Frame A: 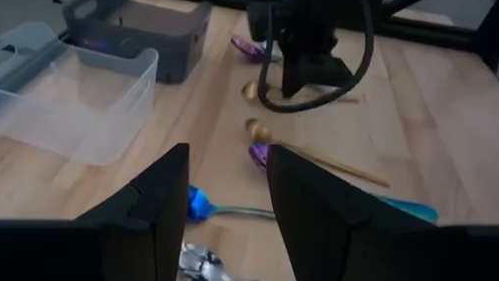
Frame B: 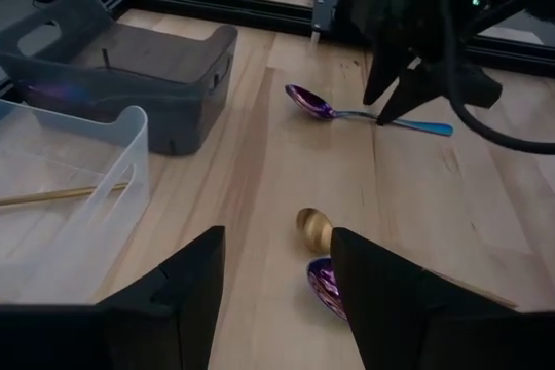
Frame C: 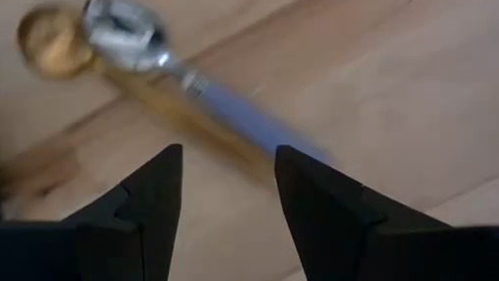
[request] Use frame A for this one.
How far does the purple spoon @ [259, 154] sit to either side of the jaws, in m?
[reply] 0.048 to the right
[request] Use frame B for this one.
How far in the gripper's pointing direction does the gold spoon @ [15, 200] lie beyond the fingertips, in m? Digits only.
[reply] 0.149
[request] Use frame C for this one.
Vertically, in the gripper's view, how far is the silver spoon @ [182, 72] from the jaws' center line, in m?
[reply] 0.009 up
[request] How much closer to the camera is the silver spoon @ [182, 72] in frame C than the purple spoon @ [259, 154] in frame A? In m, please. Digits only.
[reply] 0.156
